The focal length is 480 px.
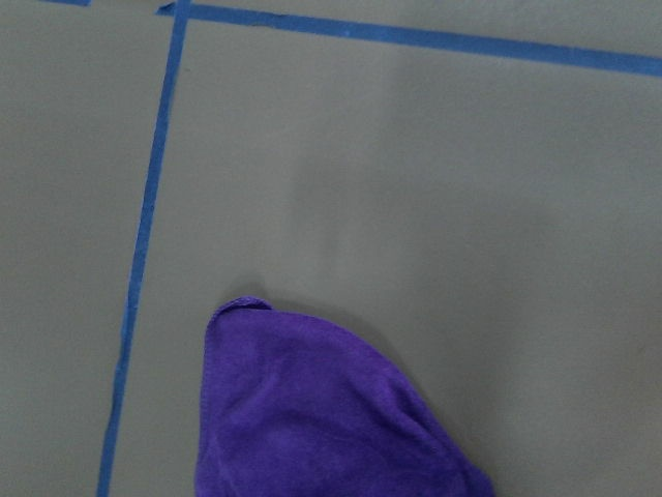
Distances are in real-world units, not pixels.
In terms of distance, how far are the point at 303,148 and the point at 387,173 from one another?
2.20 inches

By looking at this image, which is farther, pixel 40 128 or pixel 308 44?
pixel 40 128

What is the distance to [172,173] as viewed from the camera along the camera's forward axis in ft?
1.06

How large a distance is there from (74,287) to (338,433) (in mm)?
215

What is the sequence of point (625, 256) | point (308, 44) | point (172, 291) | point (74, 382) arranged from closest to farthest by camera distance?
point (625, 256) < point (308, 44) < point (172, 291) < point (74, 382)

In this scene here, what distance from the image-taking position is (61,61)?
1.115 feet

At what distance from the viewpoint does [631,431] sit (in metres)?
0.27

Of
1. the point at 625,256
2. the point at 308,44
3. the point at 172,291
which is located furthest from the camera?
the point at 172,291

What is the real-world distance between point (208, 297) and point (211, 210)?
5.9 centimetres

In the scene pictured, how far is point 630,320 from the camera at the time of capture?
265mm

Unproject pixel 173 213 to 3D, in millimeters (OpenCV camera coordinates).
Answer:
(-108, -23, 326)

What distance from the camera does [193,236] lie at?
0.32 metres

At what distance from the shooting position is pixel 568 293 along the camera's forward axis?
0.27m

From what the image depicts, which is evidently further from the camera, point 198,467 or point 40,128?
point 40,128

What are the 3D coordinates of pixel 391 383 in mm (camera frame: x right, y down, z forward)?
(35, 81, 283)

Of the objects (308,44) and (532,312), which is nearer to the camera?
(532,312)

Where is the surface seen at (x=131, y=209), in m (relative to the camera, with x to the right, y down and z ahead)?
(-0.139, -0.026, 0.333)

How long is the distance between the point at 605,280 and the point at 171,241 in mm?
270

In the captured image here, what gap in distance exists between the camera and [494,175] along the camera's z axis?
0.28 m

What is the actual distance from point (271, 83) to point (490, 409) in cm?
24.2

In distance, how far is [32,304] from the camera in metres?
0.35

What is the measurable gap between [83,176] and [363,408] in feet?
0.82

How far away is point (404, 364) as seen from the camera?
0.969ft
